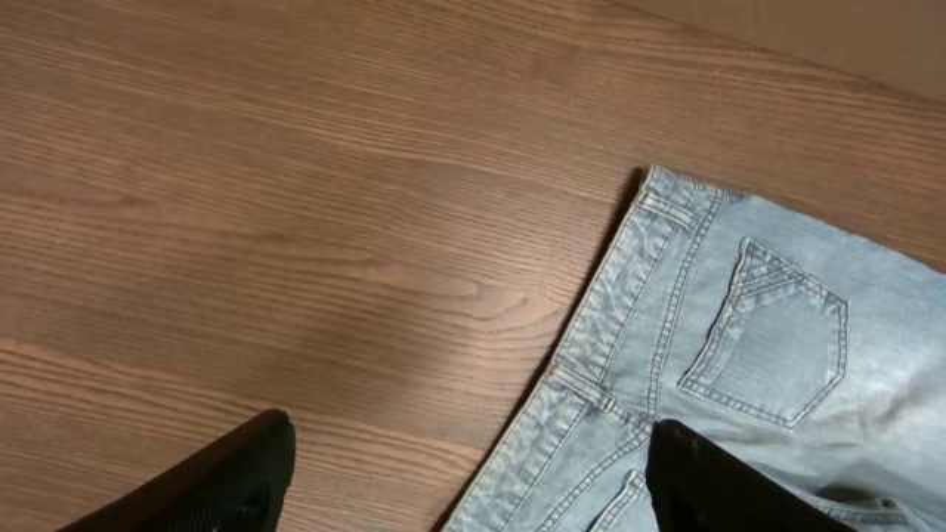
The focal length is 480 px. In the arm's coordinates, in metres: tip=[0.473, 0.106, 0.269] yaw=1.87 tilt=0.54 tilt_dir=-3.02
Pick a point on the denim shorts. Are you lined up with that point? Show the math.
Denim shorts: at (757, 330)
Going straight down, the gripper lands at: (434, 338)
Gap right in the picture ≈ 0.265 m
Gap up in the picture ≈ 0.006 m
Picture right, in the arm's axes = (cos(yaw), sin(yaw)) = (cos(1.87), sin(1.87)) = (-0.295, 0.956)
Picture up, in the arm's axes = (-sin(yaw), cos(yaw)) = (-0.956, -0.295)
Move = gap right × picture right + gap up × picture up = 0.265 × (-0.295, 0.956) + 0.006 × (-0.956, -0.295) = (-0.084, 0.252) m
New position = tip + move = (0.473, 0.106) + (-0.084, 0.252) = (0.389, 0.358) m
Distance to move = √((-0.084)² + 0.252²) = 0.266 m
Lined up (within 0.02 m)? 0.266 ≥ 0.02, so no
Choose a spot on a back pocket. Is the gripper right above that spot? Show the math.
Back pocket: at (766, 370)
Going straight down, the gripper lands at: (434, 338)
Gap right in the picture ≈ 0.271 m
Gap up in the picture ≈ -0.026 m
Picture right, in the arm's axes = (cos(yaw), sin(yaw)) = (cos(1.87), sin(1.87)) = (-0.295, 0.956)
Picture up, in the arm's axes = (-sin(yaw), cos(yaw)) = (-0.956, -0.295)
Move = gap right × picture right + gap up × picture up = 0.271 × (-0.295, 0.956) + (-0.026) × (-0.956, -0.295) = (-0.055, 0.267) m
New position = tip + move = (0.473, 0.106) + (-0.055, 0.267) = (0.418, 0.373) m
Distance to move = √((-0.055)² + 0.267²) = 0.273 m
Lined up (within 0.02 m)? 0.273 ≥ 0.02, so no
